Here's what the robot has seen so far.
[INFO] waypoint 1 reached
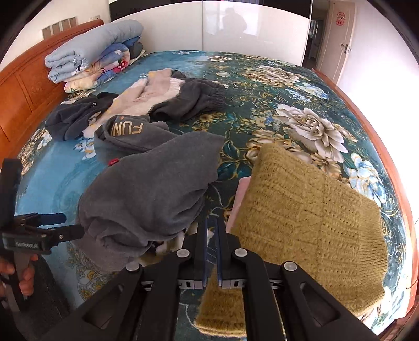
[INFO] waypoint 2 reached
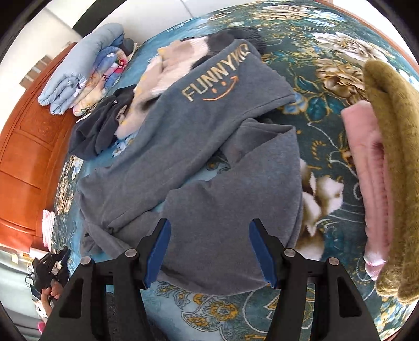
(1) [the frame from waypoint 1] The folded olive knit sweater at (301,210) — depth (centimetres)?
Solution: Estimated at 15.5 cm.
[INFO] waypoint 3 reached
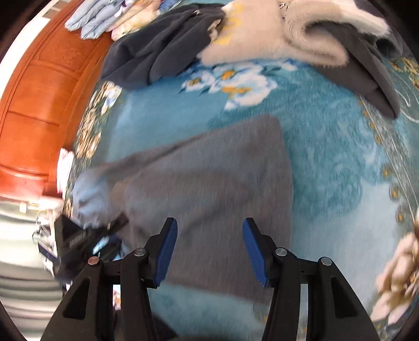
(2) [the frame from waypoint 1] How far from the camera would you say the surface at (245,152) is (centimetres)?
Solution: I'd say 36.2 cm.
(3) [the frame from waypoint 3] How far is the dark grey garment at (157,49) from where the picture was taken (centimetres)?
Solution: Estimated at 20.6 cm.
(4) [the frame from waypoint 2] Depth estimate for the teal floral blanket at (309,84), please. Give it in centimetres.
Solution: Its depth is about 22.1 cm.
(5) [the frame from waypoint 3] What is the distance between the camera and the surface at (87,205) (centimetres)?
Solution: Roughly 31.9 cm.
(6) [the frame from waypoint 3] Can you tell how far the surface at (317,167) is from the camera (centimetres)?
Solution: Close to 14.0 cm.
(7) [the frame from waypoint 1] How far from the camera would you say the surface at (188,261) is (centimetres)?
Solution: Around 7.3 cm.
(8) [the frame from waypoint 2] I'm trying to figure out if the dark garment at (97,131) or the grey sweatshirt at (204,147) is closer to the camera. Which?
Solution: the grey sweatshirt
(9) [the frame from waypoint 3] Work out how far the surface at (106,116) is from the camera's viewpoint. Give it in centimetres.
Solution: It's 42.3 cm away.
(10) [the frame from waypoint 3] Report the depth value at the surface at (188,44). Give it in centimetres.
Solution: Roughly 18.5 cm.
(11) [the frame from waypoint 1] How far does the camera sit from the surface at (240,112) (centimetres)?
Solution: I'd estimate 46.1 cm.
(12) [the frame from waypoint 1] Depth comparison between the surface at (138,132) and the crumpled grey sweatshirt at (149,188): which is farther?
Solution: the surface at (138,132)
